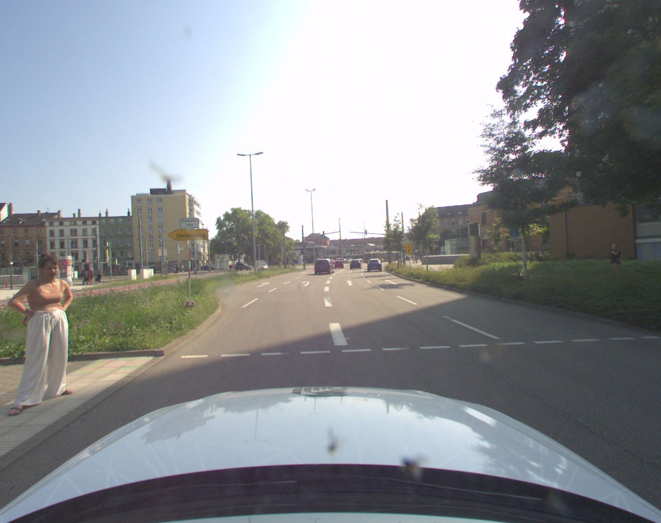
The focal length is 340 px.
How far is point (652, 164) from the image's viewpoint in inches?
576

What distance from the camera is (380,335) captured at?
6971 millimetres

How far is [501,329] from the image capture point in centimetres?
730

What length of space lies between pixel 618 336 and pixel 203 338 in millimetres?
7962

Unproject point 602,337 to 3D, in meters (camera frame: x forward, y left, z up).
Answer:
(6.46, -4.95, -1.37)

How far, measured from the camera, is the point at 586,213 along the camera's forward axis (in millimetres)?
28781

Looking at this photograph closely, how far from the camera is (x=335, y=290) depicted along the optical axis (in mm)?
17671

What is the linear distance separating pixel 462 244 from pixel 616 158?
167 ft

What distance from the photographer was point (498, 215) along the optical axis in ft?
38.3

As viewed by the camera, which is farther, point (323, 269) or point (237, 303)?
point (323, 269)

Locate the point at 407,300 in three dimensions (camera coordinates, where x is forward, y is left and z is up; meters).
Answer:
(12.75, -2.81, -1.44)

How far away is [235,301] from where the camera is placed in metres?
13.3

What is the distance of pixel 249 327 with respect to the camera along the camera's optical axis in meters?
7.94

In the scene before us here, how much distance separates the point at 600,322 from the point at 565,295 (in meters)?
1.51

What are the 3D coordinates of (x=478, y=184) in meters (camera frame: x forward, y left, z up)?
(13.13, -5.59, 2.88)

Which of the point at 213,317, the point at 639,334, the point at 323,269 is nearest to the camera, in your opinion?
the point at 639,334

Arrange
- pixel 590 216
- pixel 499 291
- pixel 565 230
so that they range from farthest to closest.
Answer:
1. pixel 565 230
2. pixel 590 216
3. pixel 499 291

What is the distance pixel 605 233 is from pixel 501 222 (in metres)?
22.2

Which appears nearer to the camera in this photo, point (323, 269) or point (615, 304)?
point (615, 304)

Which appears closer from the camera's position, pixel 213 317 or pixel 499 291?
pixel 213 317

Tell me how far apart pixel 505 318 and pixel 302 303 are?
21.6 feet

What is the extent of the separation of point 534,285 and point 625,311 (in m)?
3.36

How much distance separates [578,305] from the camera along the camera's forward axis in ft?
28.4
